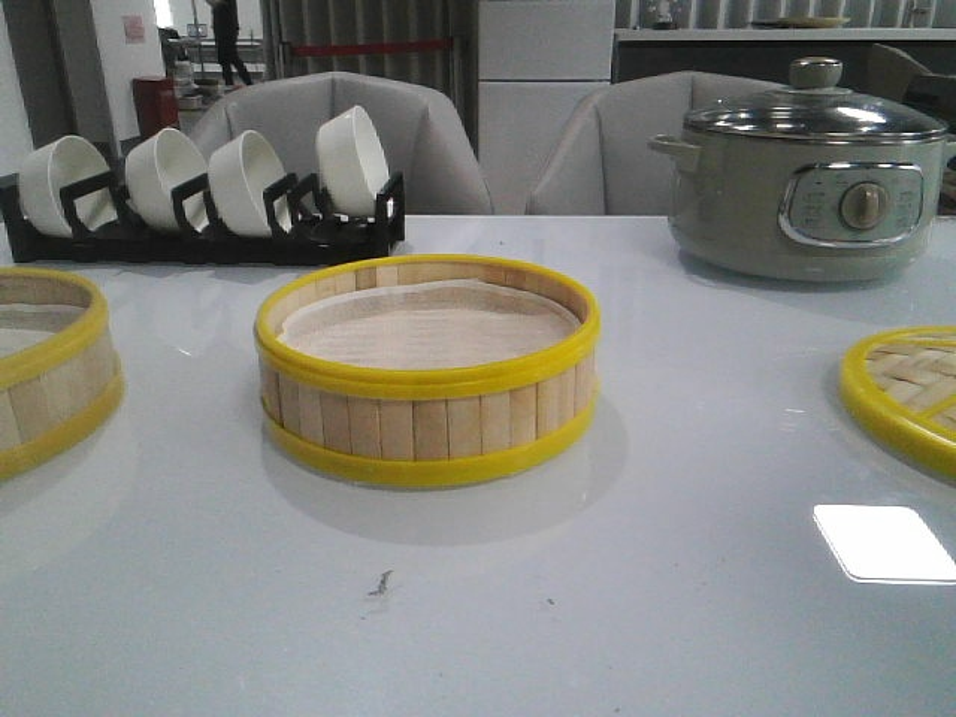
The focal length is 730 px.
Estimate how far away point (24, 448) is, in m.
0.412
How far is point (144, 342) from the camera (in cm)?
59.6
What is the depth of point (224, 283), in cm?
73.6
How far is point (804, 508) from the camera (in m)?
0.389
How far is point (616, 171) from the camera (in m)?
1.083
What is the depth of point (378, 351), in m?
0.502
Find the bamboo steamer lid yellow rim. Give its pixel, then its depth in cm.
(864, 401), 45.5 cm
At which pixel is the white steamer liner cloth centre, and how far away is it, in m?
(402, 326), 0.543 m
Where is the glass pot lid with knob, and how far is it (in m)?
(817, 103), 0.701 m
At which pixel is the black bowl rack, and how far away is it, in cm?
(94, 217), 85.2 cm
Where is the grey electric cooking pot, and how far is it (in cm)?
(813, 181), 63.1 cm
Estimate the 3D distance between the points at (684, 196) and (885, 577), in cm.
47.1
